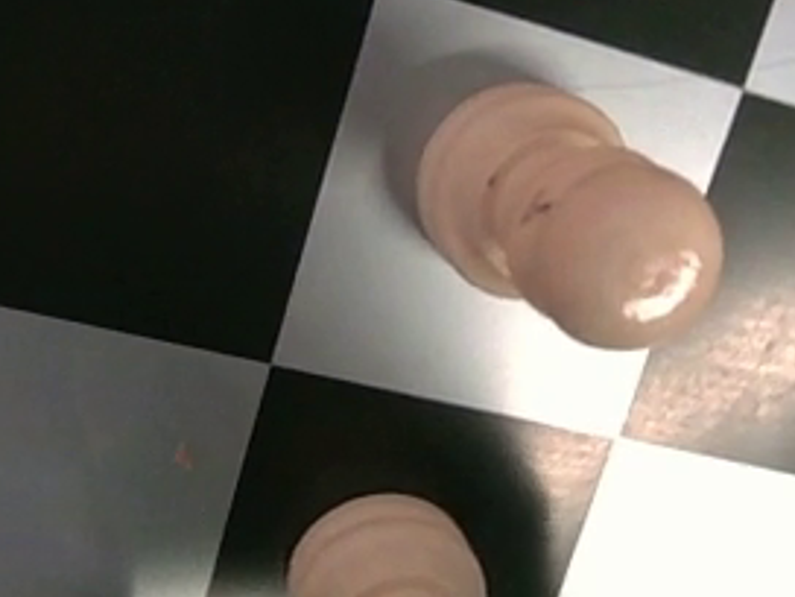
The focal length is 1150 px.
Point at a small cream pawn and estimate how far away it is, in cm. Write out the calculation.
Location: (533, 197)
Edge pixels: (509, 296), (625, 149)
Span in pixels = √((625 - 509)² + (296 - 149)²) = 187 px
Actual span ≈ 1.2 cm
Depth = focal length × actual span / span in pixels = 1150 × 1.2 / 187 = 7.4 cm
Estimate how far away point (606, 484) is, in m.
0.101
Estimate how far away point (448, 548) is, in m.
0.094
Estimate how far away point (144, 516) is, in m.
0.095
